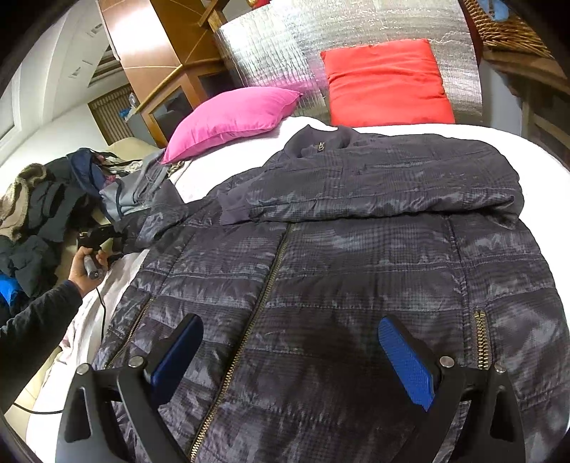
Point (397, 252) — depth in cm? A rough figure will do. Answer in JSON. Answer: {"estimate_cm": 16}
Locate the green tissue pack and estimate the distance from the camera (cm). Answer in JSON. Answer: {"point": null, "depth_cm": null}
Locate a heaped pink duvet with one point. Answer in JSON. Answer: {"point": null}
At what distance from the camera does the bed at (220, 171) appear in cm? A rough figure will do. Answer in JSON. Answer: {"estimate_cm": 53}
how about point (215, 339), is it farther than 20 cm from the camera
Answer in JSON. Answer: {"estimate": false}
